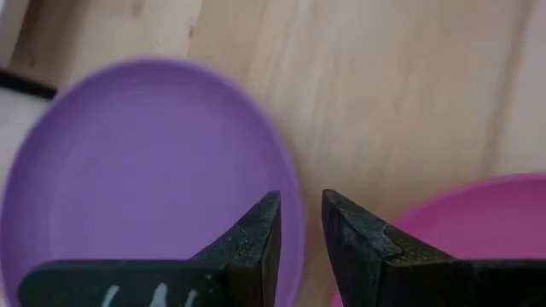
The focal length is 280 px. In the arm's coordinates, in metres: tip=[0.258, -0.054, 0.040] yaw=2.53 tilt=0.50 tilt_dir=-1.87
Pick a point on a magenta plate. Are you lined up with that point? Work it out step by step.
Magenta plate: at (461, 223)
Going straight down, the gripper lands at: (307, 200)
Offset right in the picture ≈ 0.077 m
Offset up in the picture ≈ -0.011 m
Picture right, in the arm's axes = (cos(yaw), sin(yaw)) = (cos(2.53), sin(2.53)) = (-0.819, 0.574)
Picture up, in the arm's axes = (-sin(yaw), cos(yaw)) = (-0.574, -0.819)
Move = offset right × picture right + offset up × picture up = 0.077 × (-0.819, 0.574) + (-0.011) × (-0.574, -0.819) = (-0.057, 0.053) m
Goal = tip + move = (0.258, -0.054) + (-0.057, 0.053) = (0.201, -0.001) m
Distance to move = √((-0.057)² + 0.053²) = 0.078 m
Lined up (within 0.02 m)? 0.078 ≥ 0.02, so no
